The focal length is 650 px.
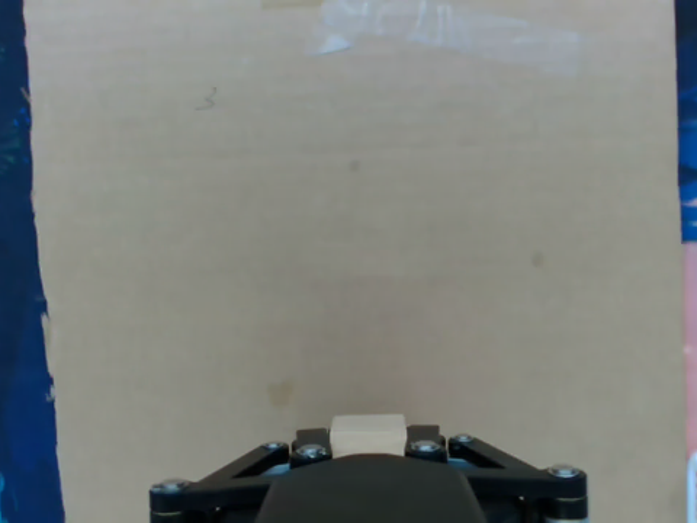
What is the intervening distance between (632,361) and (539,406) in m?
0.048

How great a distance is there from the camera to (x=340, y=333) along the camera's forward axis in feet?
0.985

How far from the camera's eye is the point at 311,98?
29.8 centimetres

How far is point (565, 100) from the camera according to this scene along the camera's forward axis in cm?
29.6

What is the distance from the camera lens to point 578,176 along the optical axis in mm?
297

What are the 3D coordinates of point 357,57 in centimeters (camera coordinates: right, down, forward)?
(0.4, -9.2, 29.7)

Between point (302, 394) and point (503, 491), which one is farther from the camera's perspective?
point (302, 394)

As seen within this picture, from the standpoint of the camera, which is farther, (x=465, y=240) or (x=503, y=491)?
(x=465, y=240)

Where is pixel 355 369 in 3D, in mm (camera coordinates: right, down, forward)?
(3, 50, 301)

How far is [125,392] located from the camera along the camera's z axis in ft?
1.000

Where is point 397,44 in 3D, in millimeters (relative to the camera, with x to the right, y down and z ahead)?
(22, -97, 296)

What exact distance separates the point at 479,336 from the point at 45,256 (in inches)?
7.94

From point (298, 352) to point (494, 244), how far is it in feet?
0.336

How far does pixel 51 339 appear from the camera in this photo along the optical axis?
0.307 metres

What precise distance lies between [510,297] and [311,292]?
0.300 ft

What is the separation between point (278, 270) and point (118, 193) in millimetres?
80

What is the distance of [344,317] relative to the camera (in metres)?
0.300

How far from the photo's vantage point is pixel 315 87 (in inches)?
11.71

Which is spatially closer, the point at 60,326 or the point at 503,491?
the point at 503,491

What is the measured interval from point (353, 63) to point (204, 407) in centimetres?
17.1

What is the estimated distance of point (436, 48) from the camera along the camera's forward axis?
29.6 centimetres
